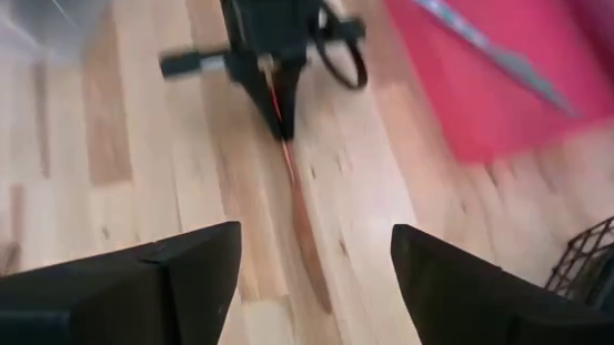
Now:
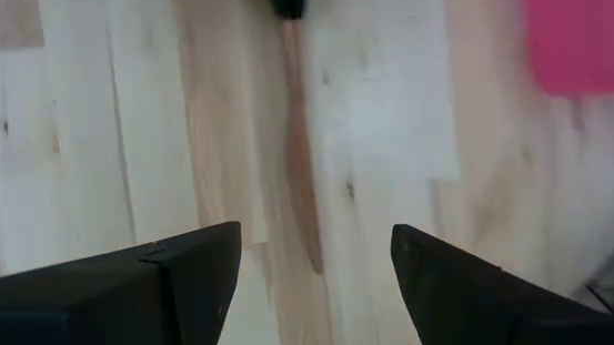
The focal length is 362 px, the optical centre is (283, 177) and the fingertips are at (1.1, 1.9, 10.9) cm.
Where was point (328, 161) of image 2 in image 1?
[324, 231]
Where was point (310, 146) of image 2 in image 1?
[310, 221]
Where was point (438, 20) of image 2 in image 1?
[381, 128]
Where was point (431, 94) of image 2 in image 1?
[387, 175]
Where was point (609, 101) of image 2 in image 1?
[511, 165]
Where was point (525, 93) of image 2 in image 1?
[452, 167]
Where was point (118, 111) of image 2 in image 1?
[179, 216]
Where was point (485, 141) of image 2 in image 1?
[432, 202]
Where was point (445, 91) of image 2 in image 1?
[396, 172]
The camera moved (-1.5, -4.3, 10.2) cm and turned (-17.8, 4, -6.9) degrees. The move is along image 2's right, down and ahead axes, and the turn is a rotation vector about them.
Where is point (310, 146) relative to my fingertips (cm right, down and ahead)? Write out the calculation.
Same point in image 1: (310, 221)
Lens distortion: small
With the camera's turn undone = (310, 221) rotated by (17.8, -4, 6.9) degrees = (286, 109)
Disparity in y = 109 - 146 = -37 px
Pixels from centre = 109 - 177 = -68 px
Depth = (focal length * move down - pixels from centre * move ahead) / disparity = (362 * (-4.3) - (-68) * 10.2) / (-37) = (-1556.6 - (-693.6)) / (-37) = -863 / (-37) = 23.3 cm
Right of the camera = (x - centre x) * depth / focal length = (310 - 283) * 23.3 / 362 = 1.7 cm
Down from the camera = (y - centre y) * depth / focal length = (146 - 177) * 23.3 / 362 = -2.0 cm
From the fingertips = (right, down, depth) - fingertips = (1.7, -2.0, 23.3) - (1.1, 1.9, 10.9) = (0.6, -3.9, 12.4) cm
Would the fingertips close on that exact spot? no
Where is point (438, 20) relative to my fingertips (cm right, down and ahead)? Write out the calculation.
Same point in image 1: (381, 128)
Lens distortion: small
With the camera's turn undone = (381, 128) rotated by (17.8, -4, 6.9) degrees = (374, 19)
Disparity in x = 374 - 438 = -64 px
Pixels from centre = 374 - 283 = 91 px
Depth = (focal length * move right - pixels from centre * move ahead) / disparity = (362 * (-1.5) - 91 * 10.2) / (-64) = (-543 - 928.2) / (-64) = -1471.2 / (-64) = 23.0 cm
Right of the camera = (x - centre x) * depth / focal length = (438 - 283) * 23.0 / 362 = 9.8 cm
Down from the camera = (y - centre y) * depth / focal length = (20 - 177) * 23.0 / 362 = -10.0 cm
From the fingertips = (right, down, depth) - fingertips = (9.8, -10.0, 23.0) - (1.1, 1.9, 10.9) = (8.7, -11.9, 12.1) cm
Would the fingertips close on that exact spot? no
